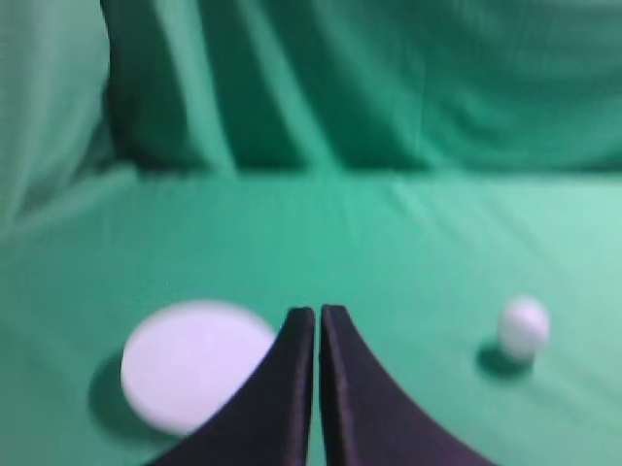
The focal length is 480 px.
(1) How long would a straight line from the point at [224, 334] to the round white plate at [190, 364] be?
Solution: 3.3 cm
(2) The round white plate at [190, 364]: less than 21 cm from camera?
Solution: No
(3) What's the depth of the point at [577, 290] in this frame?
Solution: 40.7 cm
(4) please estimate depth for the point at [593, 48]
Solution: 53.6 cm
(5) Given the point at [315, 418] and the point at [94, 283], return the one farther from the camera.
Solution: The point at [94, 283]
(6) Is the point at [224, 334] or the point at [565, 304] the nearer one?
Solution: The point at [224, 334]
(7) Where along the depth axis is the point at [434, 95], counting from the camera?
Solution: 54.8 cm
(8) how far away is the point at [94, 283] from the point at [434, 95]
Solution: 40.4 cm
